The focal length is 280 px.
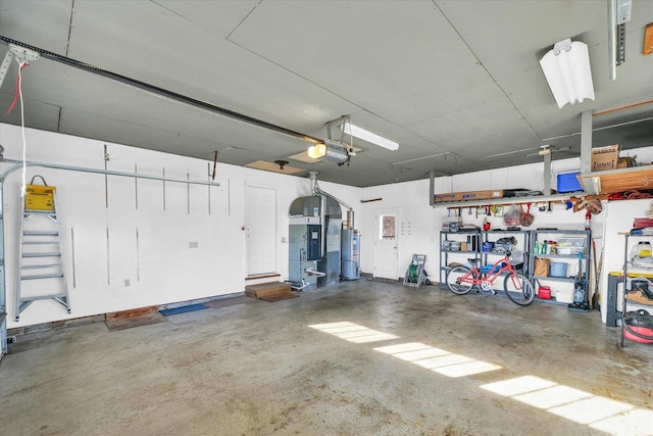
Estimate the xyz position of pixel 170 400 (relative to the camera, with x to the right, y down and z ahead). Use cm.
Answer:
(-138, 161, 244)

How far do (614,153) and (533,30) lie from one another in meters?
2.54

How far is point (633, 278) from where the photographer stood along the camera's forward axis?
12.8 ft

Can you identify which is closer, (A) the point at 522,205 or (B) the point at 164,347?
(B) the point at 164,347

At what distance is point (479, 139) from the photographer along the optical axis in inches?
171

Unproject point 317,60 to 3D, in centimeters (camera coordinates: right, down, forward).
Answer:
(-7, -134, 235)

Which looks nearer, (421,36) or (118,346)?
(421,36)

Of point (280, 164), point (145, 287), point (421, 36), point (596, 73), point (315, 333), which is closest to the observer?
point (421, 36)

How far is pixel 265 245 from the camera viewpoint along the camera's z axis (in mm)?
6863

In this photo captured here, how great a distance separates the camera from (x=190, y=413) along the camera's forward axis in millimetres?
2277

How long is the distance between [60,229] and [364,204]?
23.9ft

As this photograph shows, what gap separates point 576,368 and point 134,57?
5.26 metres

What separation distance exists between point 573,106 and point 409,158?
2.60 m

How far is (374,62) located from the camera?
2375 millimetres

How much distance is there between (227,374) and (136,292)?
299cm

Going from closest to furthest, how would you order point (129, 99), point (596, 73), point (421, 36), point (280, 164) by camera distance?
point (421, 36)
point (596, 73)
point (129, 99)
point (280, 164)

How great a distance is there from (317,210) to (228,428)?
5.16m

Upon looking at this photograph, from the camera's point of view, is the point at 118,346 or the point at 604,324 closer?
the point at 118,346

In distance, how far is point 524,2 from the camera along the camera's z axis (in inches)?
69.0

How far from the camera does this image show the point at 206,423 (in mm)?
2154

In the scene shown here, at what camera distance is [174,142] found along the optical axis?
14.9ft

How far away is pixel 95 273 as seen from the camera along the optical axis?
14.5 feet

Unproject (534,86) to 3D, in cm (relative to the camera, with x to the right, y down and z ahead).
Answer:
(206, -131, 274)
